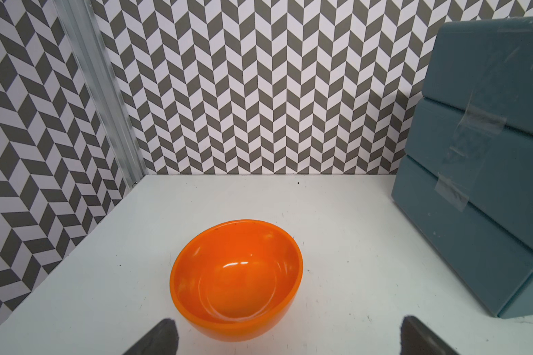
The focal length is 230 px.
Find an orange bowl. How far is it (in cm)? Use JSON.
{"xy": [238, 267], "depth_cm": 26.5}
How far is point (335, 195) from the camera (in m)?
0.389
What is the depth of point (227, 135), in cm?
46.1
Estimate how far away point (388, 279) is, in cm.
25.5
